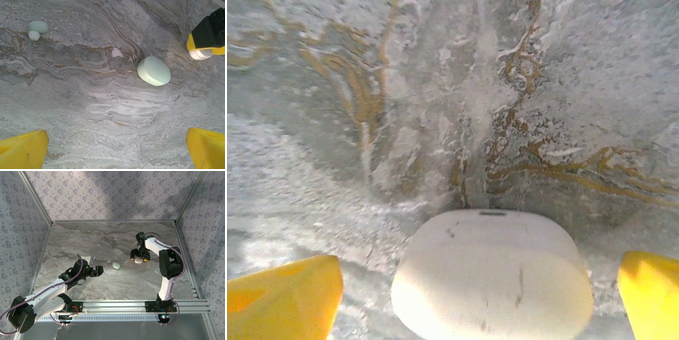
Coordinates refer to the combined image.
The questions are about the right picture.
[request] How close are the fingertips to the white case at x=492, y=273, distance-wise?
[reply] 11 millimeters
